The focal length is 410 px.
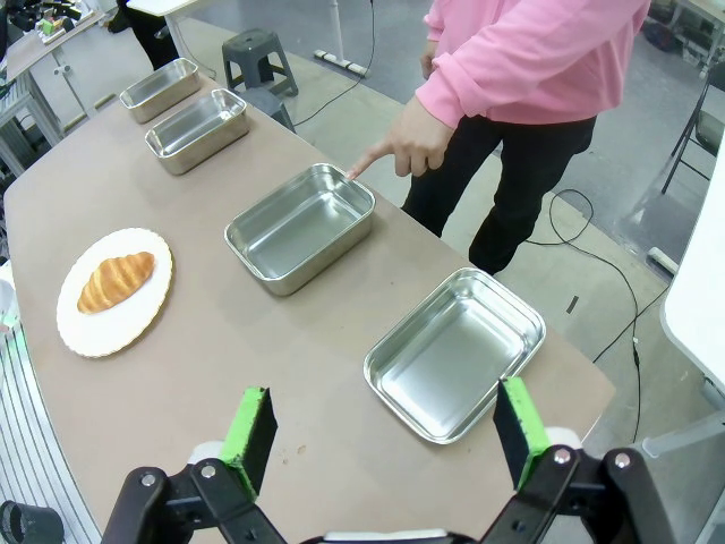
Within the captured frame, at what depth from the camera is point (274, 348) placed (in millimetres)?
485

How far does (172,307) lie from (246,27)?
136.13 inches

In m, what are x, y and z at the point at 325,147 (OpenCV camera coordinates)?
(-0.195, -0.688, 2.047)

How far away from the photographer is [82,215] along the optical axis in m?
0.646

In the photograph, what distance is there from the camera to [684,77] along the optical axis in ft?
7.657

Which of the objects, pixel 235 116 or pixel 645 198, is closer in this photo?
pixel 235 116

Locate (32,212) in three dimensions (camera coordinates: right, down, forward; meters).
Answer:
(-0.726, -0.149, 0.678)

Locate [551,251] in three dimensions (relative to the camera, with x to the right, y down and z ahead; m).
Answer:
(0.788, -0.123, 1.591)

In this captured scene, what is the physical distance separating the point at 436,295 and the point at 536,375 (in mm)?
152

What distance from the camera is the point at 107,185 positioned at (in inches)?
26.84

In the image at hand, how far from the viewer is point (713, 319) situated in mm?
455

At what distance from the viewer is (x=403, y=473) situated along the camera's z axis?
39.9 cm

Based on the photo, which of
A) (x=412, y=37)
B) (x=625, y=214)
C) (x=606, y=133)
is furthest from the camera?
(x=412, y=37)

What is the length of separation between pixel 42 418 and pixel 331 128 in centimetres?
195.3

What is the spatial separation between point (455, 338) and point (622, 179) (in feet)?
6.176

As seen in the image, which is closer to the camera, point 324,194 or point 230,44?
point 324,194

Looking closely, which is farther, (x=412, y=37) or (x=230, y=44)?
(x=412, y=37)

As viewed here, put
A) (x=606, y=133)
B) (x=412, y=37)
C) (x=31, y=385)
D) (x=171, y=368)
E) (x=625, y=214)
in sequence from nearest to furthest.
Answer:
(x=171, y=368), (x=31, y=385), (x=625, y=214), (x=606, y=133), (x=412, y=37)

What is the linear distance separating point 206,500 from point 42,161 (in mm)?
1100

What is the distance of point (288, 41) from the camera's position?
9.046 feet

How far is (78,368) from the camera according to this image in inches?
19.06

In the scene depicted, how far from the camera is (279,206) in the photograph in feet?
1.855

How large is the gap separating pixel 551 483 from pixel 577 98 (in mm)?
722
